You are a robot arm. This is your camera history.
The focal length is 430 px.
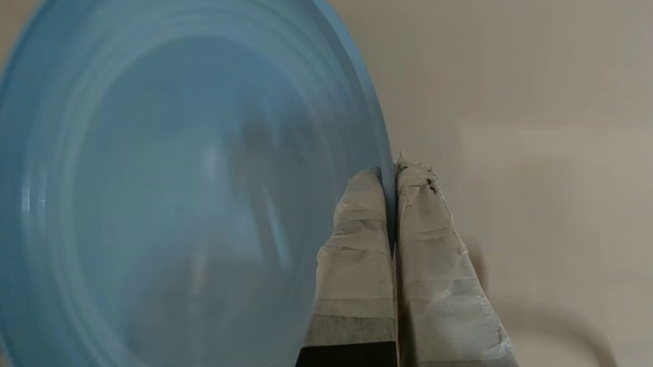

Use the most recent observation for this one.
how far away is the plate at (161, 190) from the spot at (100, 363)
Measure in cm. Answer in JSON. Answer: {"value_cm": 8.4}
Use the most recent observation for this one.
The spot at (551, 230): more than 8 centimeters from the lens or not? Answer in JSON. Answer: {"value": true}
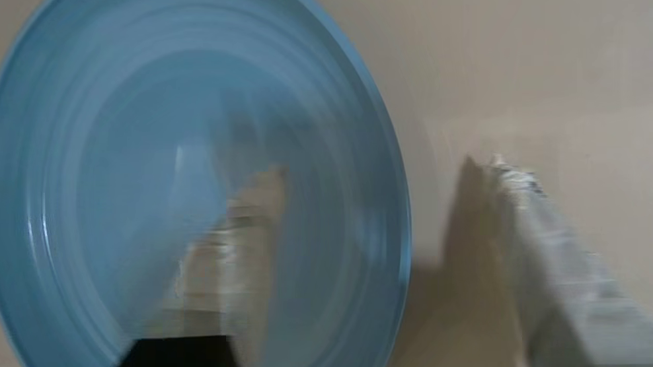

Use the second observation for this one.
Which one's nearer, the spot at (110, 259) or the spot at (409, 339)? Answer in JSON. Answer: {"value": "spot at (409, 339)"}
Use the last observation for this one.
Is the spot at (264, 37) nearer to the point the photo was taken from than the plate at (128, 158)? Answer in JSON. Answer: {"value": true}
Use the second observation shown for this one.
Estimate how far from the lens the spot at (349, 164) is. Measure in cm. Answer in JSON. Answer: {"value_cm": 14.3}
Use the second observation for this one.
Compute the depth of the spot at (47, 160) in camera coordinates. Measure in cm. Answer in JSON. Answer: {"value_cm": 18.9}
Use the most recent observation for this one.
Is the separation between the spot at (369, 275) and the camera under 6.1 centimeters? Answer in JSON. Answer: {"value": false}
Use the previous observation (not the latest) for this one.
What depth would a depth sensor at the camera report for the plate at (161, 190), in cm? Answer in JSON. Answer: {"value_cm": 20.0}
